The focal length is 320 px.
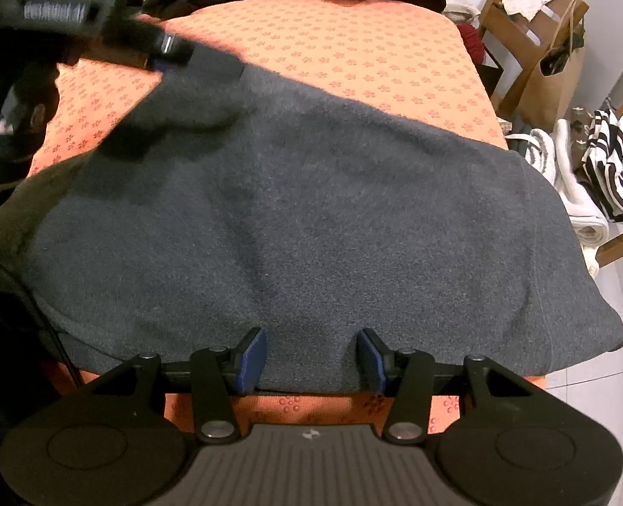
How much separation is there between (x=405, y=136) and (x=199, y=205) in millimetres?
140

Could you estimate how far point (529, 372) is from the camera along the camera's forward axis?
0.459 ft

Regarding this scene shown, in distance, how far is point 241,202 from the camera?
0.606 ft

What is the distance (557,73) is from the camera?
52.2cm

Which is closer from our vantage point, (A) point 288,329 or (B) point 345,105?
(A) point 288,329

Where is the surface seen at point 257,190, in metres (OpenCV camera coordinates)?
(-0.032, -0.037, 0.186)

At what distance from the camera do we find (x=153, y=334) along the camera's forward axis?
14.6cm

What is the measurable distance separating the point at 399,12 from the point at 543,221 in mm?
385

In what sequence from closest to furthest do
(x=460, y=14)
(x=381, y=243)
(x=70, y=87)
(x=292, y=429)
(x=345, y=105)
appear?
1. (x=292, y=429)
2. (x=381, y=243)
3. (x=345, y=105)
4. (x=70, y=87)
5. (x=460, y=14)

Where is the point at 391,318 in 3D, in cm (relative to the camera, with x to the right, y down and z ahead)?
(4.1, 3.3, 15.8)

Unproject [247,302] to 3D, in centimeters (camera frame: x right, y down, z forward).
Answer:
(-3.1, 2.4, 15.4)

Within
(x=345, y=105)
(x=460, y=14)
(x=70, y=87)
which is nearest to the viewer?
(x=345, y=105)

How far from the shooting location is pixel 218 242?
17.1cm

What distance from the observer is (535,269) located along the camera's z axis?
17.0 centimetres

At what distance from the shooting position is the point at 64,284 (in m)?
0.151

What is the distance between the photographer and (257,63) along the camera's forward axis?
0.296 metres

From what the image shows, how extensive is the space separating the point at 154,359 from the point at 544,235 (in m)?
0.235

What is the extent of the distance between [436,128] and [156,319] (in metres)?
0.216

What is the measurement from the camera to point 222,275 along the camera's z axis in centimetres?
15.8

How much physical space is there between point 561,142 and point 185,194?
802mm

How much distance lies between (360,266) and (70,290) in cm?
17.1

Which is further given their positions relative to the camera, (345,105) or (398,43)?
(398,43)
